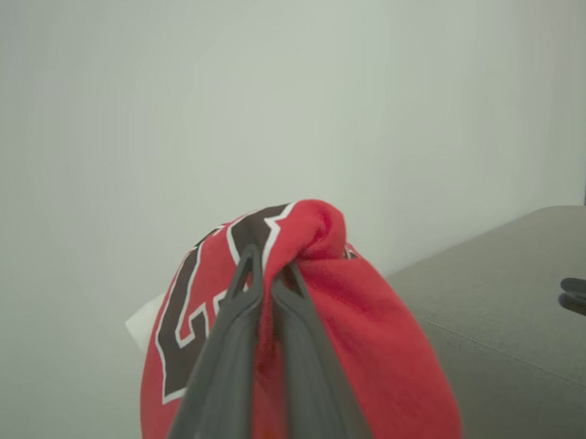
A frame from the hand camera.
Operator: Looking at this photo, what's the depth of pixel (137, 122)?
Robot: Around 45.8 cm.
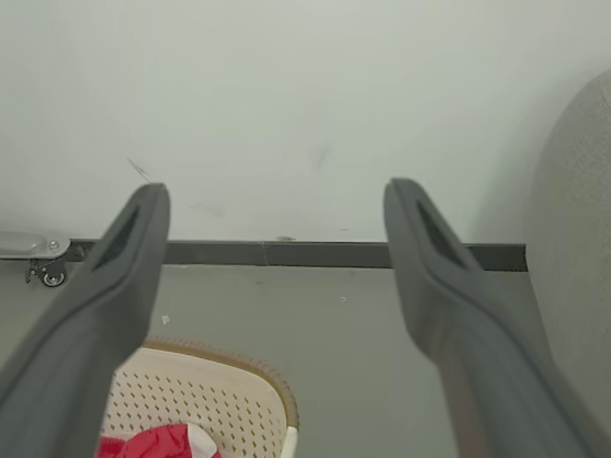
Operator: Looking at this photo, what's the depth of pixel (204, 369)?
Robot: Around 51.8 cm.
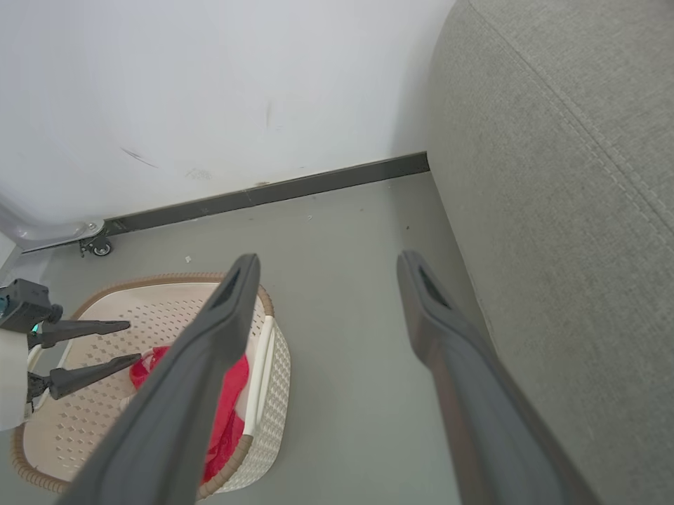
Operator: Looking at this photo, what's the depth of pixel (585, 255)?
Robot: Around 18.7 cm.
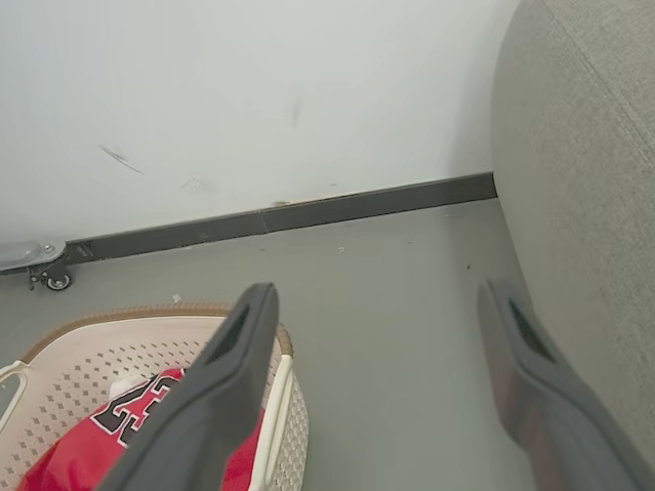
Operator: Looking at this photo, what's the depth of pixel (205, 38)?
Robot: Around 58.2 cm.
